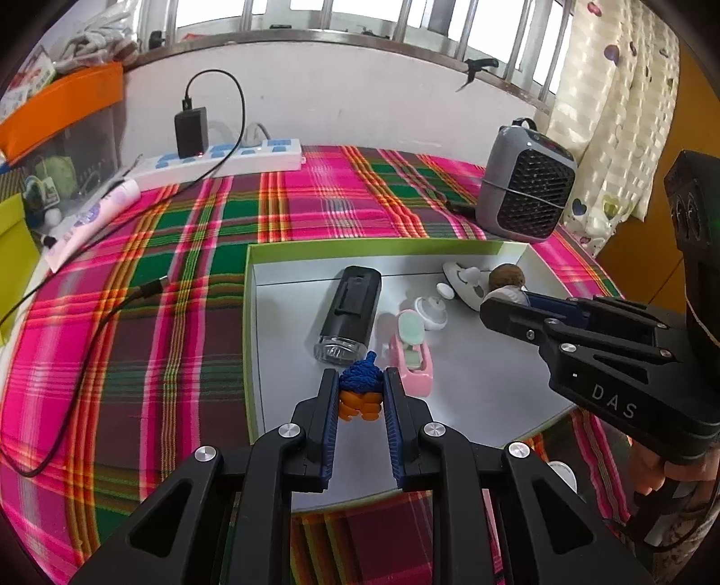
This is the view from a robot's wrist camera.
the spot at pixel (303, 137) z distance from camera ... 438 mm
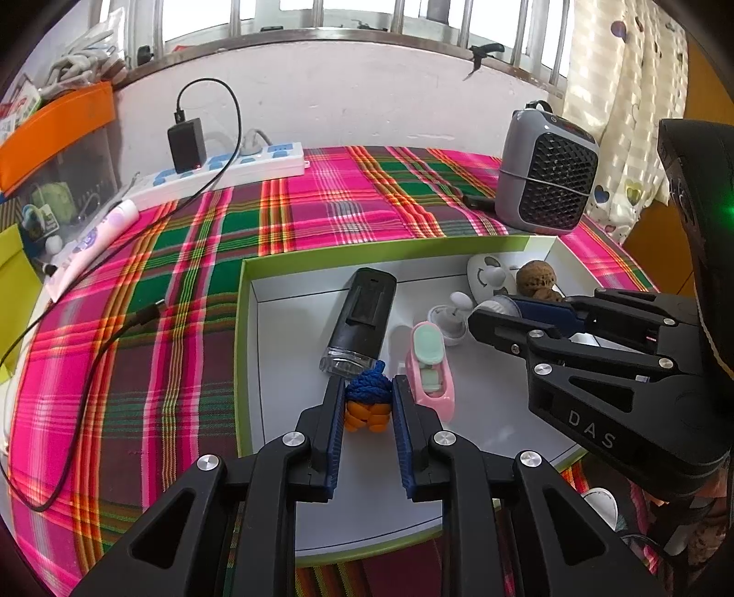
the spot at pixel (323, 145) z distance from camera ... 440 mm
